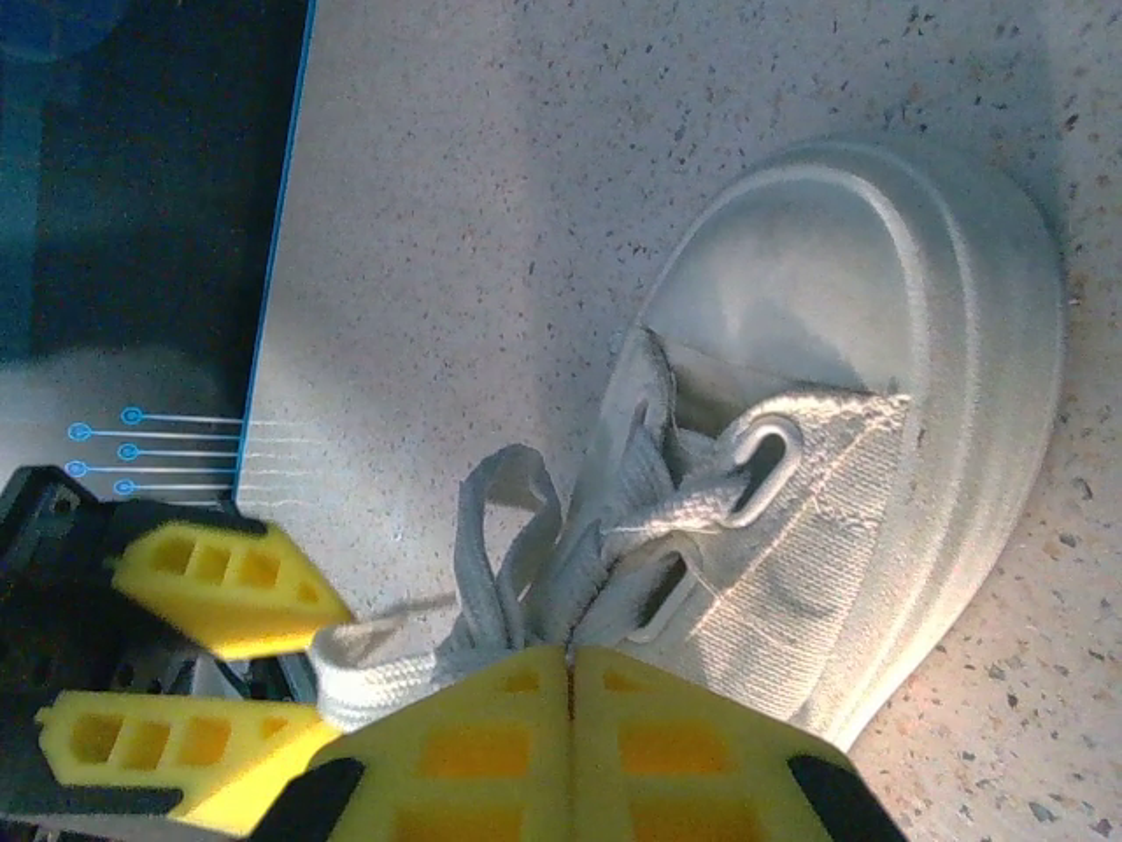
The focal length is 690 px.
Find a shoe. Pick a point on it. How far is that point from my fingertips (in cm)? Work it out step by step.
Where the fingertips would meet: pixel (573, 683), depth: about 9.3 cm
Shoe: pixel (824, 428), depth: about 12.3 cm
Ahead = object depth - fingertip depth = 12.3 - 9.3 = 3.0 cm
Right of the fingertips: about 4.6 cm
Down from the fingertips: about -3.4 cm
Straight-line distance = sqrt(ahead^2 + right^2 + down^2) = sqrt(3.0^2 + 4.6^2 + (-3.4)^2) = 6.5 cm
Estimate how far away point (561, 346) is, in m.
0.27
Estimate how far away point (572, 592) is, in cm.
14.7
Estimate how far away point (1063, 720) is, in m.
0.13
